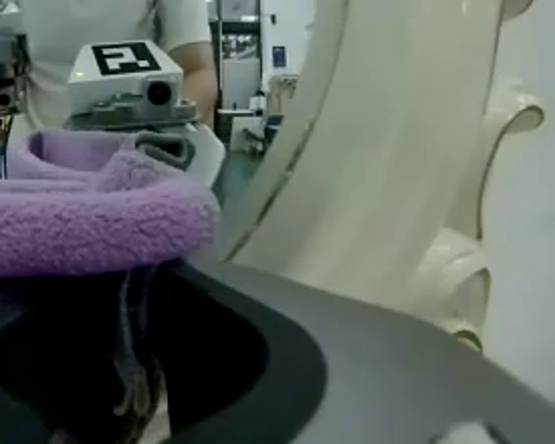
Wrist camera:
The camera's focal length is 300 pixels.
- Could you check if the spot at pixel (x=15, y=241) is closer to the camera than 100 millimeters? Answer yes or no.
- Yes
- Estimate the true distance between the spot at pixel (x=233, y=25) and the spot at pixel (x=229, y=75).
- Approximately 1079 millimeters
- Measure how far the spot at pixel (x=285, y=321) and the spot at pixel (x=378, y=93) are from each other.
- Approximately 87 millimeters
